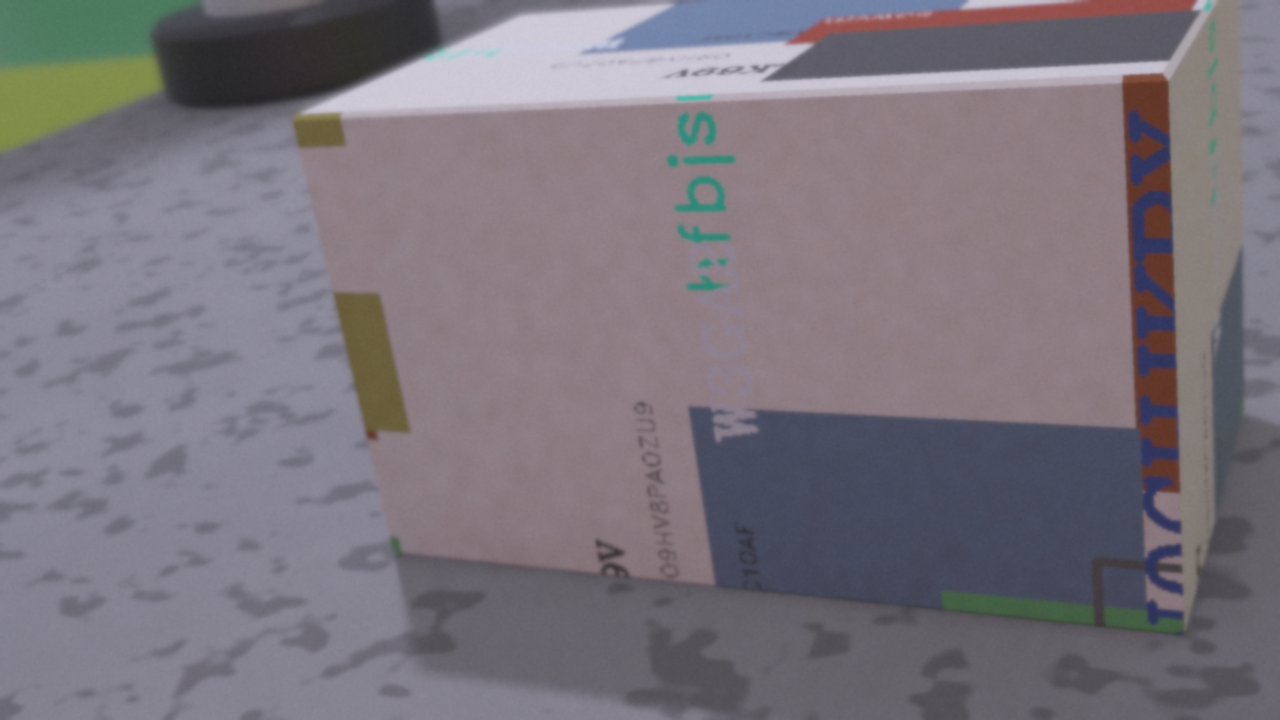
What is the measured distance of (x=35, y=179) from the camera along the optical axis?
23.55 inches

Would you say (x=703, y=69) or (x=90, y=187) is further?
(x=90, y=187)

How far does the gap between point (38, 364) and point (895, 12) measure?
0.245m

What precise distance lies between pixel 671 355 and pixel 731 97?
0.040 meters

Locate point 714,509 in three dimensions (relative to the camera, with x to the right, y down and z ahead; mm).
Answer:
(11, 22, 234)

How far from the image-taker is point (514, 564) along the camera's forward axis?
0.837ft

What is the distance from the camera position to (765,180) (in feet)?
0.686

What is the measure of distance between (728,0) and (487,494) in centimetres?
9.6

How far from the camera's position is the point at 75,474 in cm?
32.1

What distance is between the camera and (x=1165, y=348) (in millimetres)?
195

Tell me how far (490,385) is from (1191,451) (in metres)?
0.102

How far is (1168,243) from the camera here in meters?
0.189

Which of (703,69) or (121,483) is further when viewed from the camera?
(121,483)

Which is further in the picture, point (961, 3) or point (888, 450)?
point (961, 3)

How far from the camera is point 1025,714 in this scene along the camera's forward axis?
19.9cm

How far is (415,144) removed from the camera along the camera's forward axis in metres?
0.231

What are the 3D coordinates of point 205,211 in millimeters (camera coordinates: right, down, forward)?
(-140, -48, 511)
